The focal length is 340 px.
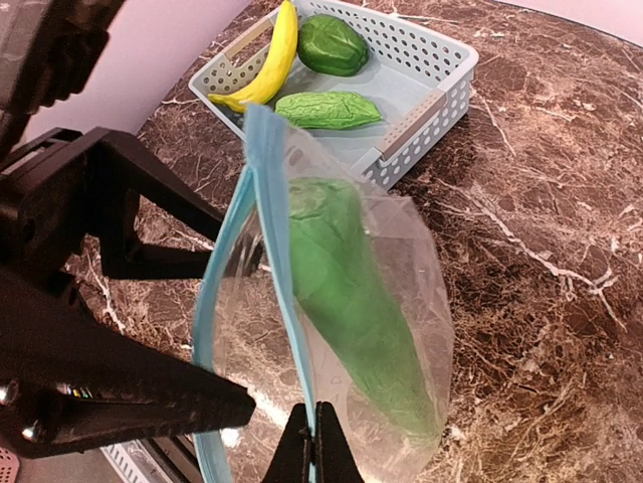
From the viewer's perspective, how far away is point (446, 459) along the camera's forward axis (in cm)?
22.5

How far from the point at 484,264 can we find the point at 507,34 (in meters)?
0.323

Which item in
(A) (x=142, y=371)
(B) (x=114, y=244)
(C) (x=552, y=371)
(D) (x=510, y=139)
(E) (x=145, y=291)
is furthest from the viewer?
(E) (x=145, y=291)

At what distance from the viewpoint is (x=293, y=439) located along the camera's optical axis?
0.236 ft

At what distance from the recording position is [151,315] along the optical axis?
387 mm

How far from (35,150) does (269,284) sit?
268 millimetres

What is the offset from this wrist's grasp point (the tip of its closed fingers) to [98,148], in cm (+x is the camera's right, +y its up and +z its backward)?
(-8.2, 8.8, -1.8)

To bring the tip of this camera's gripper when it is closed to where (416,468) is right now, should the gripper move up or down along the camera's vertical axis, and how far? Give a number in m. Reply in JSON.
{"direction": "down", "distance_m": 0.129}

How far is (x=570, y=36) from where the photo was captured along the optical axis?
31.3 centimetres

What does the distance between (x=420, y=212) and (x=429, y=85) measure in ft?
0.532

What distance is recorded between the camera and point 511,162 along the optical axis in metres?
0.294

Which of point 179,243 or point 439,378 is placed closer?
point 439,378

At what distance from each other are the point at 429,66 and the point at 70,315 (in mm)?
381

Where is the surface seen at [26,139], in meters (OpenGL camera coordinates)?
(-0.481, 0.173, -0.423)

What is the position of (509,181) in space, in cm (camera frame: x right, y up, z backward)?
(18.8, 5.8, -28.8)

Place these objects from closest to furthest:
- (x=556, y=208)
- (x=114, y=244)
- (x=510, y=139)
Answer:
1. (x=114, y=244)
2. (x=556, y=208)
3. (x=510, y=139)

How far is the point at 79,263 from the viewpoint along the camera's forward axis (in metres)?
0.493

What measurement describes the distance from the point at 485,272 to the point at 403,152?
0.421 ft

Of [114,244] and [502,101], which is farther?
[502,101]

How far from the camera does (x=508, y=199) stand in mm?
283

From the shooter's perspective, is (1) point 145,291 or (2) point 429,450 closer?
(2) point 429,450

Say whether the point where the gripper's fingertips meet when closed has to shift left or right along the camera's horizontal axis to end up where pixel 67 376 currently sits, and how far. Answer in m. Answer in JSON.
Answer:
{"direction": "left", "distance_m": 0.051}

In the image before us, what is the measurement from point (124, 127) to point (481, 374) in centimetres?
68.2

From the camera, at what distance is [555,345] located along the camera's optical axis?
0.738 feet

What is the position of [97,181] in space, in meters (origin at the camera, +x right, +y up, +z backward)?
(-0.086, 0.024, -0.118)

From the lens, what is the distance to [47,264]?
9.9cm

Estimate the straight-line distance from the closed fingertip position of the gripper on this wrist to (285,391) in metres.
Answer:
0.219
